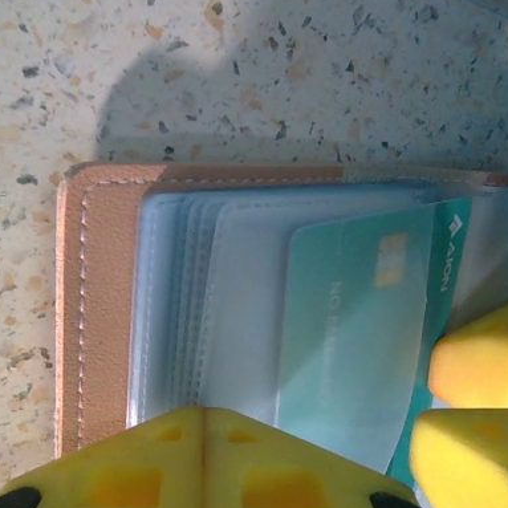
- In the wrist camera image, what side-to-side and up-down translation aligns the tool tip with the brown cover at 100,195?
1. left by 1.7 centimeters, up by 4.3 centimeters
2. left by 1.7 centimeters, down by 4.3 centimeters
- 1. left by 1.7 centimeters, up by 4.3 centimeters
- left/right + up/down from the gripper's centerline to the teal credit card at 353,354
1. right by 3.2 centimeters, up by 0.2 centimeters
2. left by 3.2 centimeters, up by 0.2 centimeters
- 1. right by 3.2 centimeters, up by 0.2 centimeters
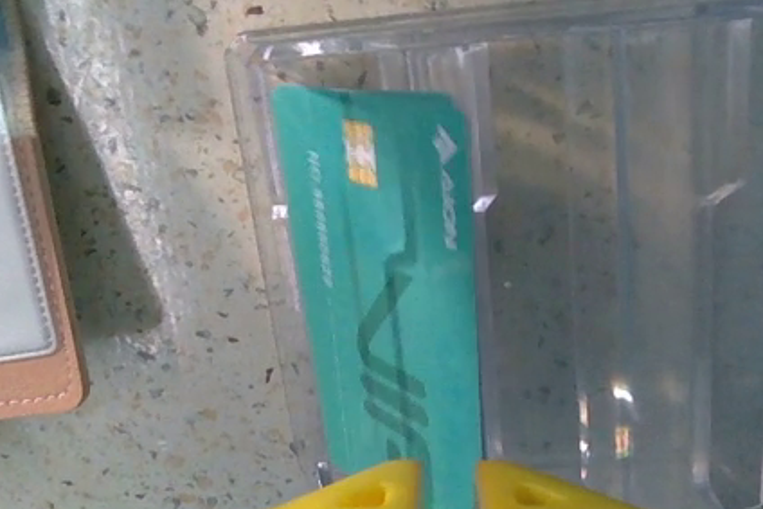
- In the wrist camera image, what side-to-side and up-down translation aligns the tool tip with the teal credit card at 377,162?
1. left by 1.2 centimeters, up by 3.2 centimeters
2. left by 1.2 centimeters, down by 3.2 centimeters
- 1. left by 1.2 centimeters, up by 3.2 centimeters
